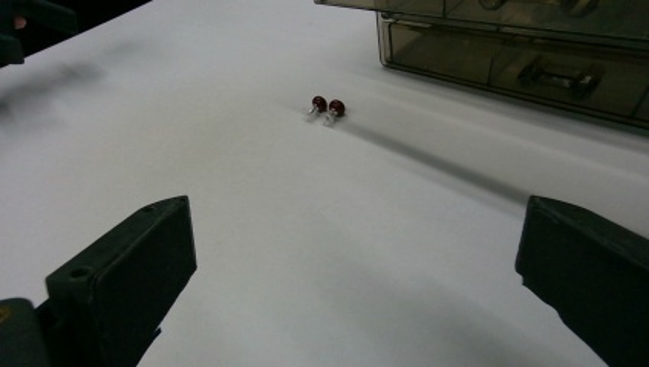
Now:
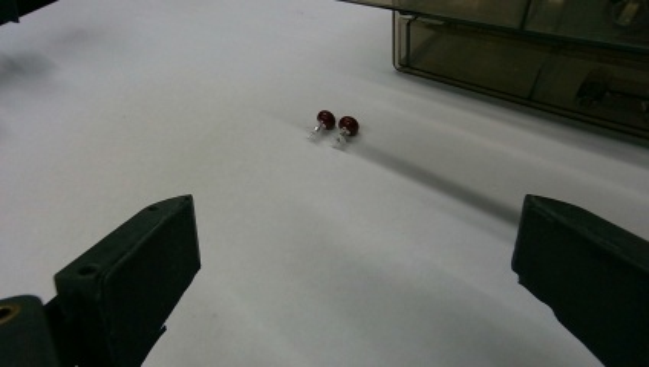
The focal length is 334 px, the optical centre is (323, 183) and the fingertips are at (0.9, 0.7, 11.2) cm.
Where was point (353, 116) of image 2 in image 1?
[340, 99]
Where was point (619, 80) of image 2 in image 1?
[555, 65]
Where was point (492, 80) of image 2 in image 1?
[459, 71]
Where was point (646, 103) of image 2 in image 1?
[569, 81]
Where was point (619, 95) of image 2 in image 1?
[553, 77]
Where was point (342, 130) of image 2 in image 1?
[331, 111]
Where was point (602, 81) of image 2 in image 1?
[536, 65]
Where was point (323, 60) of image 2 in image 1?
[323, 59]
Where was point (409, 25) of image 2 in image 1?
[390, 27]
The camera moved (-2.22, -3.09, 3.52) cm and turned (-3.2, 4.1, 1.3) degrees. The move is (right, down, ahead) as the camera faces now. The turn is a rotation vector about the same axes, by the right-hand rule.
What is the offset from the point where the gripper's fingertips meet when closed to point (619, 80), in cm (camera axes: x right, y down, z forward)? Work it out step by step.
Match in image 1: (555, 65)
Lens distortion: small
With the camera's turn undone = (555, 65) rotated by (3.2, -4.1, -1.3) degrees = (523, 45)
Shift in x = 523 − 619 = -96 px
Pixels from centre = 523 − 323 = 200 px
Depth = (focal length × move right − pixels from centre × move ahead) / shift = (334 × (-2.22) − 200 × 3.52) / (-96) = (-741.48 − 704) / (-96) = -1445.48 / (-96) = 15.1 cm
Right of the camera = (x − centre x) × depth / focal length = (619 − 323) × 15.1 / 334 = 13.4 cm
Down from the camera = (y − centre y) × depth / focal length = (80 − 183) × 15.1 / 334 = -4.7 cm
From the fingertips = (right, down, depth) − fingertips = (13.4, -4.7, 15.1) − (0.9, 0.7, 11.2) = (12.5, -5.4, 3.9) cm
Between the fingers? no
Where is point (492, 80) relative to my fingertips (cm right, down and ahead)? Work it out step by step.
Match in image 1: (459, 71)
Lens distortion: small
With the camera's turn undone = (459, 71) rotated by (3.2, -4.1, -1.3) degrees = (432, 50)
Shift in x = 432 − 492 = -60 px
Pixels from centre = 432 − 323 = 109 px
Depth = (focal length × move right − pixels from centre × move ahead) / shift = (334 × (-2.22) − 109 × 3.52) / (-60) = (-741.48 − 383.68) / (-60) = -1125.16 / (-60) = 18.8 cm
Right of the camera = (x − centre x) × depth / focal length = (492 − 323) × 18.8 / 334 = 9.5 cm
Down from the camera = (y − centre y) × depth / focal length = (80 − 183) × 18.8 / 334 = -5.8 cm
From the fingertips = (right, down, depth) − fingertips = (9.5, -5.8, 18.8) − (0.9, 0.7, 11.2) = (8.6, -6.5, 7.6) cm
Between the fingers? no
